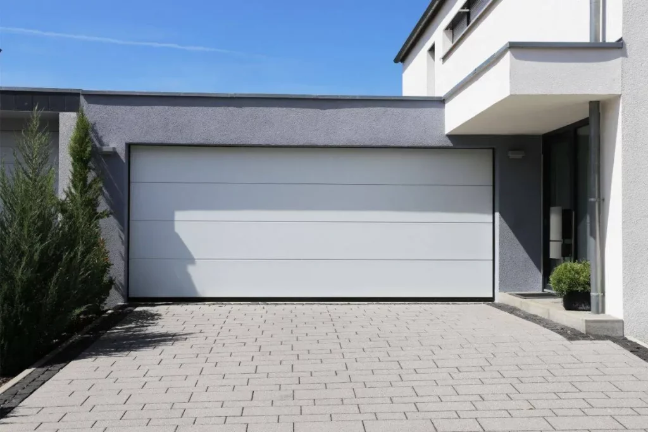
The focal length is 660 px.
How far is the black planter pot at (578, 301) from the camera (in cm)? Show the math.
Edge pixels: (562, 301), (590, 301)
Physical size ≈ 32.9 cm
Apparent size = 590 - 562 = 28 px
Depth = focal length · physical size / apparent size = 660 · 32.9 / 28 = 775.5 cm
